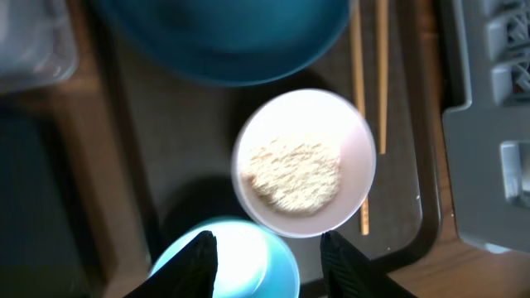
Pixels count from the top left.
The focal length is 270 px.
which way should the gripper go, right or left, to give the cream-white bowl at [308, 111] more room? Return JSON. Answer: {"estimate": "left"}
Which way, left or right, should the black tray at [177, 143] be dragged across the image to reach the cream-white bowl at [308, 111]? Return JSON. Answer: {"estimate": "right"}
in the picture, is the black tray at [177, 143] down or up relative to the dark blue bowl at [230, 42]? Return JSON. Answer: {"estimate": "down"}
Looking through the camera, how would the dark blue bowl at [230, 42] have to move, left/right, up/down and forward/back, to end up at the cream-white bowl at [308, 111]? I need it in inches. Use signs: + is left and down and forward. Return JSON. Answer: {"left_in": -2.7, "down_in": 2.4, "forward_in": 0.0}
